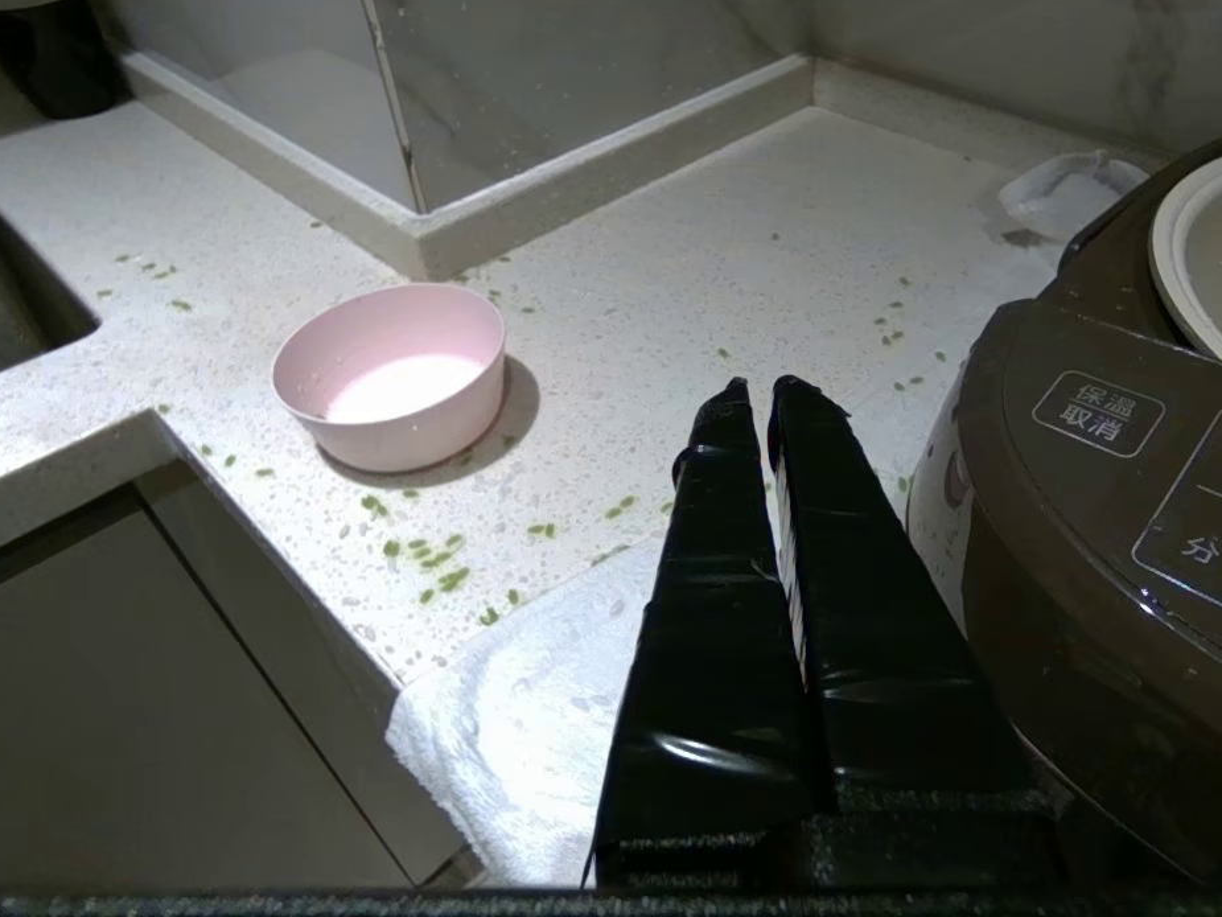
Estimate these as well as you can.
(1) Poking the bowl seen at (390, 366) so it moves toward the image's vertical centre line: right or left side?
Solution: left
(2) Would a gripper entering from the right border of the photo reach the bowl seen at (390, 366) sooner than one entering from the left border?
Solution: no
